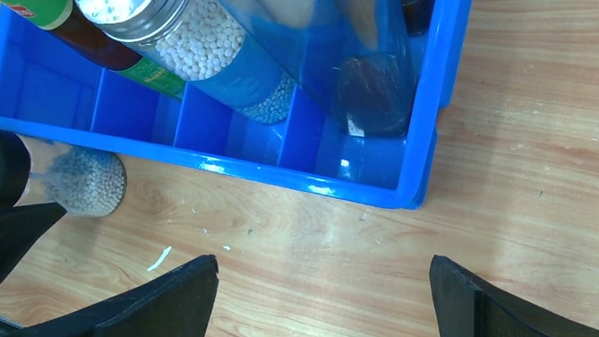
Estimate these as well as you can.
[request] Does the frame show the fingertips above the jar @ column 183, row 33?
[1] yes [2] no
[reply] [2] no
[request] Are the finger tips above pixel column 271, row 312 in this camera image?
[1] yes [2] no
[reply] [1] yes
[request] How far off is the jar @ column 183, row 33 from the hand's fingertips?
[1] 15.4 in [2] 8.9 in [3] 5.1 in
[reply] [3] 5.1 in
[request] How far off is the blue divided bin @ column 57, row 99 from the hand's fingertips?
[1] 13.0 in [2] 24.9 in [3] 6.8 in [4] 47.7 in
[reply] [1] 13.0 in
